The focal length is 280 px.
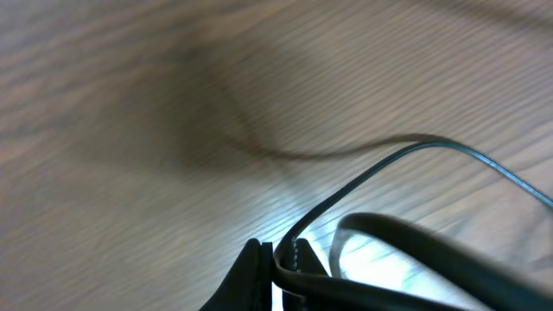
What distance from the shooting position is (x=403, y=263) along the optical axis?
0.185 meters

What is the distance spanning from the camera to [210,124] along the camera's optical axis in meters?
0.180

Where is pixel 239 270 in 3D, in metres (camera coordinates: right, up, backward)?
(-0.010, -0.029, -0.071)

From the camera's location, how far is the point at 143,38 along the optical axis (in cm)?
17.9

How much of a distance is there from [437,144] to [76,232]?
24.2 centimetres

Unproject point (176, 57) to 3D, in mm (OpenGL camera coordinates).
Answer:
(-65, 63, -179)

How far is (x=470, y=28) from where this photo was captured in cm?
18.7

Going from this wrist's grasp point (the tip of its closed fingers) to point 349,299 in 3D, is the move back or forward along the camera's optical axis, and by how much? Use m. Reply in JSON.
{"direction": "back", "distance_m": 0.038}

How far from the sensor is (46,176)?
17.6cm

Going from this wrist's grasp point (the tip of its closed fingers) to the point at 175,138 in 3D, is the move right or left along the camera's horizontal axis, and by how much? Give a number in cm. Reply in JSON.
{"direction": "left", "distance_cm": 6.5}

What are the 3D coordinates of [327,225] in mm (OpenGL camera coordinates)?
(32, -46, -183)

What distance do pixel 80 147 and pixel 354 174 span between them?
0.177 metres

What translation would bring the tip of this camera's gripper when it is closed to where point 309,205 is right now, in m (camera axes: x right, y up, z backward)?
(0.021, 0.002, -0.088)

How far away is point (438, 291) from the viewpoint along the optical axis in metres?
0.186

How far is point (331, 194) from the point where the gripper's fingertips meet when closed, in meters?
0.095

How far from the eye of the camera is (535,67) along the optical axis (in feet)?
0.620

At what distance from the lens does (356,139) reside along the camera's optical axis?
18.4cm

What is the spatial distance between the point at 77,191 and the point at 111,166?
0.089 ft

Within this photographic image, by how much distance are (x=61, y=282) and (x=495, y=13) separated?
0.336 meters

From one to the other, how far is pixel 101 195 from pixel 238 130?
3.82 inches

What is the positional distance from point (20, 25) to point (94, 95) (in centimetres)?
6.3

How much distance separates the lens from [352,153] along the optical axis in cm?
18.4
